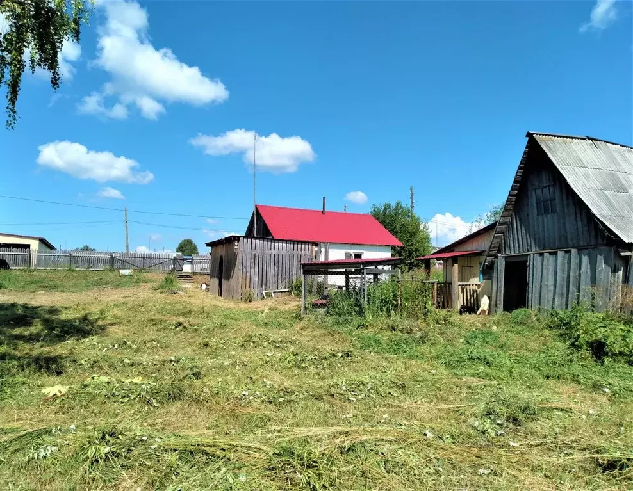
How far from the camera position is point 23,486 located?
3346 mm

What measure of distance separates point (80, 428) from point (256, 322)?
785cm

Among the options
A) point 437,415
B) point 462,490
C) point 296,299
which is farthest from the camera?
point 296,299

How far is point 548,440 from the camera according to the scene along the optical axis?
416 cm

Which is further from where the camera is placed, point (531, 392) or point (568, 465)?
point (531, 392)

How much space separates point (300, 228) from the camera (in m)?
26.5

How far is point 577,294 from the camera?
36.3ft

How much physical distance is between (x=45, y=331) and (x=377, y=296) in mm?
8105

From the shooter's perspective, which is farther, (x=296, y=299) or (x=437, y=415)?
(x=296, y=299)

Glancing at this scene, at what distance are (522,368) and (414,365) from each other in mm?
1750

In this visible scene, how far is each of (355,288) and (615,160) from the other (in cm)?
911

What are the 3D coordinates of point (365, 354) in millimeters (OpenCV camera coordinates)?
(942, 2107, 8164)

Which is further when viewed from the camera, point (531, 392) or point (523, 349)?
point (523, 349)

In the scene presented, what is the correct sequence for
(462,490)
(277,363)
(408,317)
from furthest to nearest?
(408,317)
(277,363)
(462,490)

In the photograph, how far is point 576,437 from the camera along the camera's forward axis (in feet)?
13.8

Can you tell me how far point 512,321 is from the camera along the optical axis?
1157 cm

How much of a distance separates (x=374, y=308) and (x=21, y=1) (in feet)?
34.6

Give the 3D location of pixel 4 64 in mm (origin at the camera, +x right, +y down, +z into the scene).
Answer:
(-6636, -3860, 9039)

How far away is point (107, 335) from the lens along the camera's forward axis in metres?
9.68

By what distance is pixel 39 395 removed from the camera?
5.60 metres

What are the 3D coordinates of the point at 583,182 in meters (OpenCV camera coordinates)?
(7.45, -1.77, 11.82)

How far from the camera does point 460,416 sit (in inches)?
192

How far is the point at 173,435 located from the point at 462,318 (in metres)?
10.1
